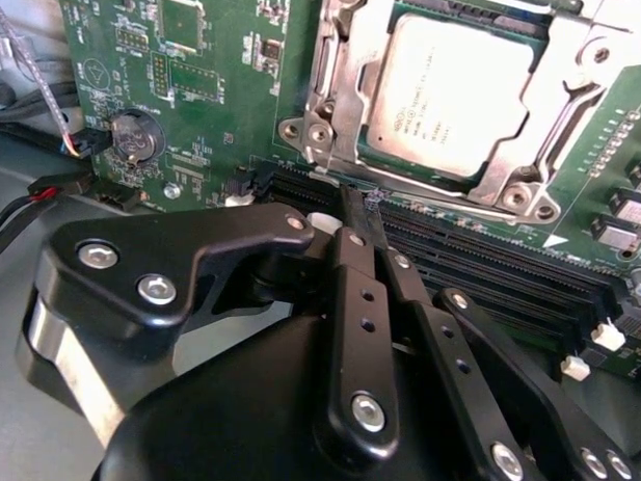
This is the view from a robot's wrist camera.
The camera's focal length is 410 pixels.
- Tell me how far into the scene the spot at x=544, y=88 sits, measured from the camera.
- About 0.113 metres
- Let me know the depth of the spot at x=607, y=35.
- About 0.103 metres
- Estimate depth: the spot at x=99, y=347.
- About 0.068 metres
